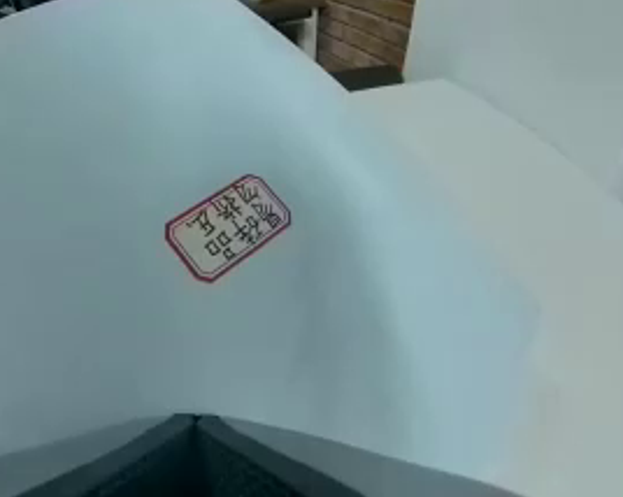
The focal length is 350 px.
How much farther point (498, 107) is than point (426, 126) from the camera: 7.1cm.
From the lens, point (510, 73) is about 47.8cm away.
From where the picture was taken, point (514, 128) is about 47.3cm away.
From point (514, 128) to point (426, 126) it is 14.3cm.
